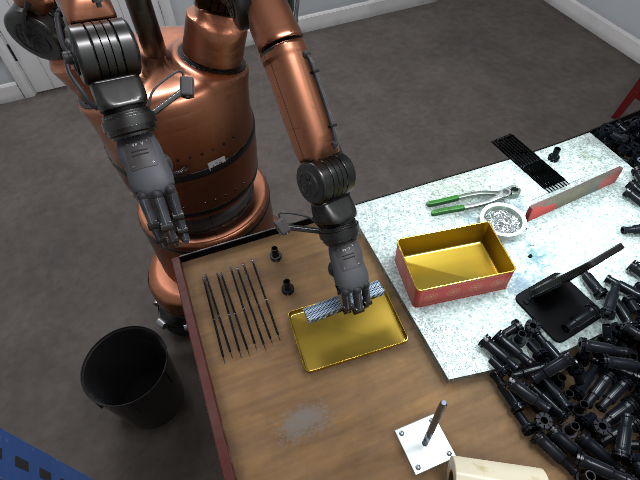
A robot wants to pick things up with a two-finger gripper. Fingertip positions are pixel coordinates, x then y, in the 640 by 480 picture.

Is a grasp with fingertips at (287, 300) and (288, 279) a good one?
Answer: Yes

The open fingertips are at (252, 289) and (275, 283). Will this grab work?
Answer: No

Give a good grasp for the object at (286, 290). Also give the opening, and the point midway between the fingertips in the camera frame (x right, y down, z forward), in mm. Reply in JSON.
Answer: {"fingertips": [[276, 291], [299, 287]], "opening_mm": 44, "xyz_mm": [-61, 93, 900]}

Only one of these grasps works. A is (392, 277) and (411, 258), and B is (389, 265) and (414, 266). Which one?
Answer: B

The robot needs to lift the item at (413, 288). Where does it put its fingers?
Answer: [[471, 276], [482, 298]]

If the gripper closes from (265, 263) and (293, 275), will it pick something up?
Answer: No

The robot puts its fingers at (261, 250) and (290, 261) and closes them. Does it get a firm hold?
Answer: Yes

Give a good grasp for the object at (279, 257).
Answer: [[265, 257], [287, 253]]

